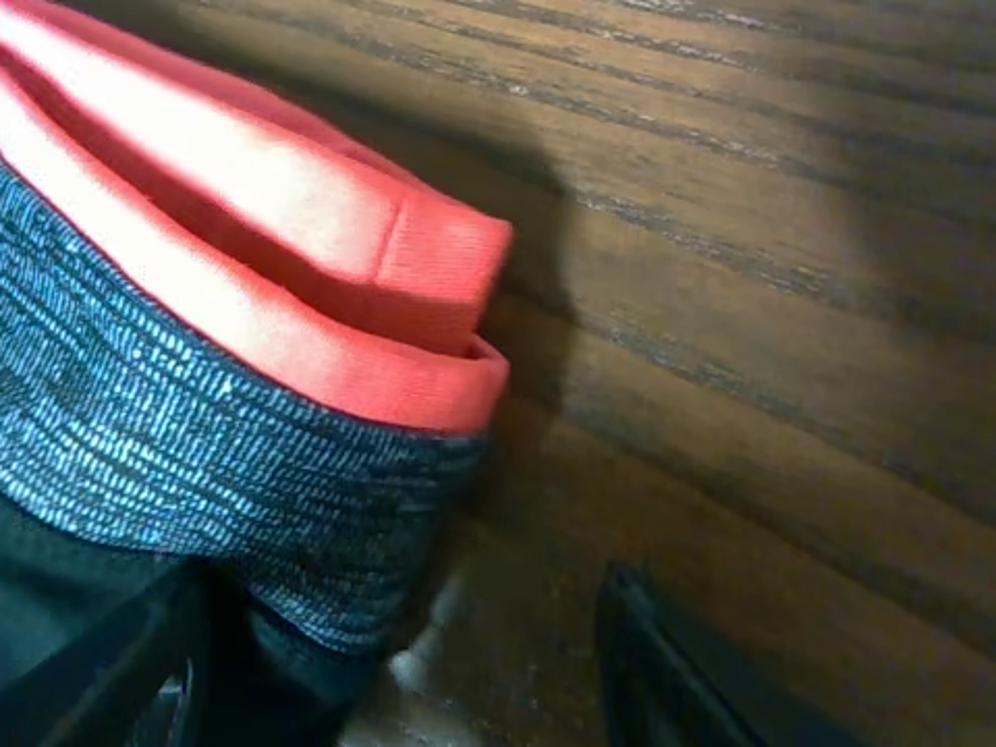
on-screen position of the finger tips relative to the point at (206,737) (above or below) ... above
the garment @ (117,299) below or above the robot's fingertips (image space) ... above
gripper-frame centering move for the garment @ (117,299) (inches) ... 1.6 to the left and 1.6 up
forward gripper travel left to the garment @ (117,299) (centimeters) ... 1.6
